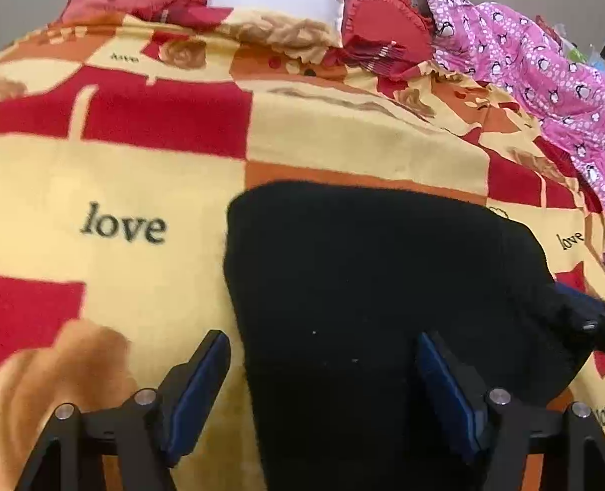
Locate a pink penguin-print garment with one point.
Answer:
[569,96]

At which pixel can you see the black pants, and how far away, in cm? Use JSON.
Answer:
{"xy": [378, 306], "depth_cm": 11.4}

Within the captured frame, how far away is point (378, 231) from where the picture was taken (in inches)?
5.16

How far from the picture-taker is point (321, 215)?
12.9 centimetres

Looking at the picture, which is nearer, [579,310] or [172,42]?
[579,310]

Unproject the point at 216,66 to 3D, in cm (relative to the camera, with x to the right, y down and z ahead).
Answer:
(-17.3, -35.0, 51.6)

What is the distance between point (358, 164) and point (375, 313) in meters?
0.135

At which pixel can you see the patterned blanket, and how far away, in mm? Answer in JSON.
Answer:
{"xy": [103, 186], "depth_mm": 159}

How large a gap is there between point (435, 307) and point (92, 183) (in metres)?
0.203

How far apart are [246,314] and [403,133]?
0.200m

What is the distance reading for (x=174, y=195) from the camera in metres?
0.169

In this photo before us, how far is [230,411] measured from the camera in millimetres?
117

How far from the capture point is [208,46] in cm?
50.3

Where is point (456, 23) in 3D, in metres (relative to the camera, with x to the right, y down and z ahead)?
(0.432, -0.654, 0.641)

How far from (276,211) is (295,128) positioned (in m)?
0.100

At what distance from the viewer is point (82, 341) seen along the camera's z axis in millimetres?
113

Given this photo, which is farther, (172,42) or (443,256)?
(172,42)

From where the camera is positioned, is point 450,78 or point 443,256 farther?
point 450,78

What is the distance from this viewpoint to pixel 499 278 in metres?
0.144

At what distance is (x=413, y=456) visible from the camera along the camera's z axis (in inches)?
3.32
